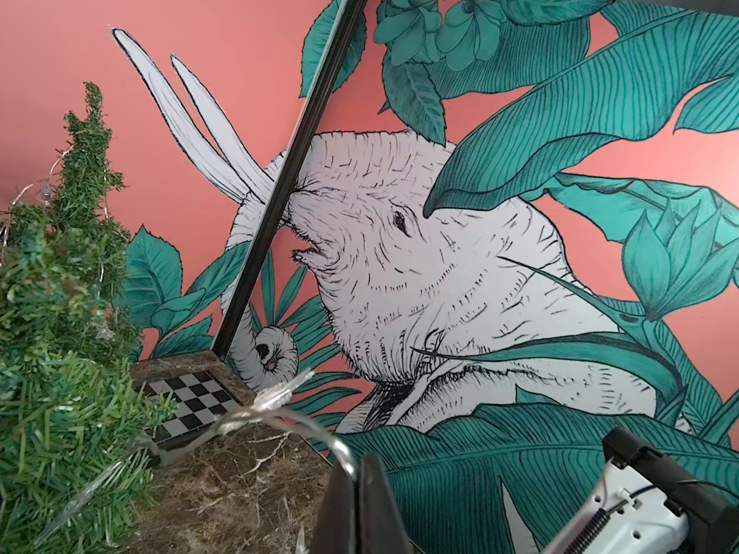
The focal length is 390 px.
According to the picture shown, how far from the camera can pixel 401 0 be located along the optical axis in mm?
825

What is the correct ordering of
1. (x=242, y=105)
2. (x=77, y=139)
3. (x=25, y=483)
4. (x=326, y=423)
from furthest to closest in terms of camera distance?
(x=326, y=423), (x=242, y=105), (x=77, y=139), (x=25, y=483)

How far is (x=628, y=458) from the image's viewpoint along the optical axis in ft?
1.209

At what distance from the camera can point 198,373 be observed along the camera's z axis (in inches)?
32.20

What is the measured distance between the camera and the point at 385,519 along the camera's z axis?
0.075m

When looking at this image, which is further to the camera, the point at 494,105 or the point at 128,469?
the point at 494,105

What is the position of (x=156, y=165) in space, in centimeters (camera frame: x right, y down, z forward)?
(-38.8, -19.2, 69.3)

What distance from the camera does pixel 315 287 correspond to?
0.914 metres

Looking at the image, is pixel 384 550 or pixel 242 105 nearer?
pixel 384 550

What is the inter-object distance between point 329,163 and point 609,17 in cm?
57.7

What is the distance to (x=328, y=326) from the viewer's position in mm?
894

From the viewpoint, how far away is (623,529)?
1.127 ft

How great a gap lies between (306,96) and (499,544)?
3.069 feet

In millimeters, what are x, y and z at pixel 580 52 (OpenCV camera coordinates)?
(359, -359, 660)

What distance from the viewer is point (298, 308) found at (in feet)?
3.070

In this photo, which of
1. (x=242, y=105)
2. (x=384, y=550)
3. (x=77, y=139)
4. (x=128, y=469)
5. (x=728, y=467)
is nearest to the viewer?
(x=384, y=550)

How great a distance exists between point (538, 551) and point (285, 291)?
0.683 meters

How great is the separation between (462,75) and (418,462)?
71.4cm

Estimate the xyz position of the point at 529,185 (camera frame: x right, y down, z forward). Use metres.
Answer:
(0.282, -0.154, 0.698)

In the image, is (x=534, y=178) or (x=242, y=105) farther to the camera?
(x=242, y=105)

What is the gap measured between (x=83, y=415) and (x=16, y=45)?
519mm

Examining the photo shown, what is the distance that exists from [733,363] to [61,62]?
1029 mm

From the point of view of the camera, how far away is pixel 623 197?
636 mm
